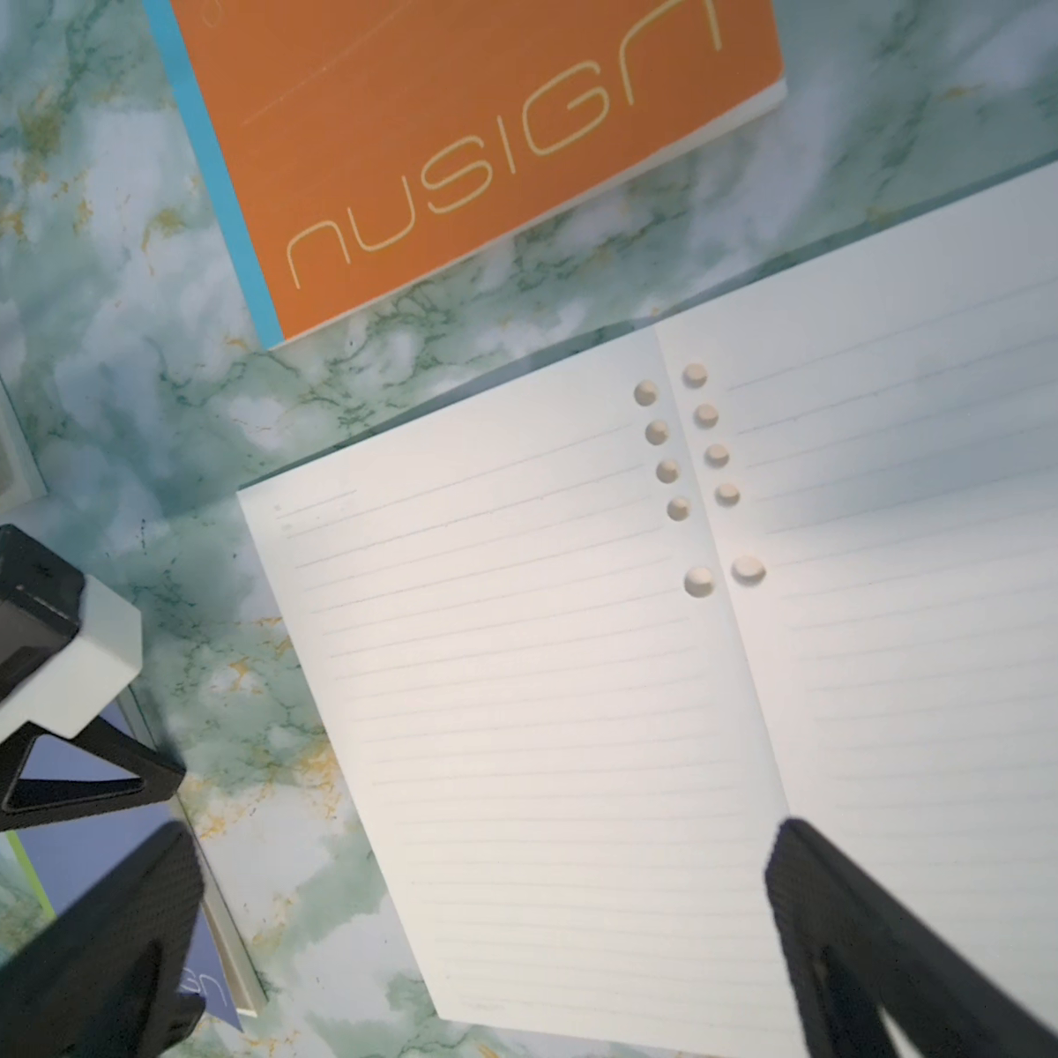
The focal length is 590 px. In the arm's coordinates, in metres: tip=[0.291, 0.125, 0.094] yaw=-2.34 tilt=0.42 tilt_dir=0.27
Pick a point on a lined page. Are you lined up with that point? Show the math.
Lined page: at (537, 703)
Going straight down, the gripper lands at: (567, 635)
Error right in the picture ≈ -0.007 m
Error up in the picture ≈ -0.023 m
Picture right, in the arm's axes = (cos(yaw), sin(yaw)) = (cos(-2.34), sin(-2.34)) = (-0.696, -0.718)
Picture up, in the arm's axes = (-sin(yaw), cos(yaw)) = (0.718, -0.696)
Move = error right * picture right + error up * picture up = -0.007 * (-0.696, -0.718) + (-0.023) * (0.718, -0.696) = (-0.012, 0.021) m
New position = tip + move = (0.291, 0.125) + (-0.012, 0.021) = (0.279, 0.146) m
Length of the move = sqrt((-0.012)^2 + 0.021^2) = 0.024 m
Lined up (within 0.02 m)? 0.024 >= 0.02, so no
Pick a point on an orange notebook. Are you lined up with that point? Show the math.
Orange notebook: at (396, 130)
Going straight down, the gripper lands at: (567, 635)
Error right in the picture ≈ -0.050 m
Error up in the picture ≈ 0.125 m
Picture right, in the arm's axes = (cos(yaw), sin(yaw)) = (cos(-2.34), sin(-2.34)) = (-0.696, -0.718)
Picture up, in the arm's axes = (-sin(yaw), cos(yaw)) = (0.718, -0.696)
Move = error right * picture right + error up * picture up = -0.050 * (-0.696, -0.718) + 0.125 * (0.718, -0.696) = (0.125, -0.051) m
New position = tip + move = (0.291, 0.125) + (0.125, -0.051) = (0.416, 0.074) m
Length of the move = sqrt(0.125^2 + (-0.051)^2) = 0.135 m
Lined up (within 0.02 m)? 0.135 >= 0.02, so no
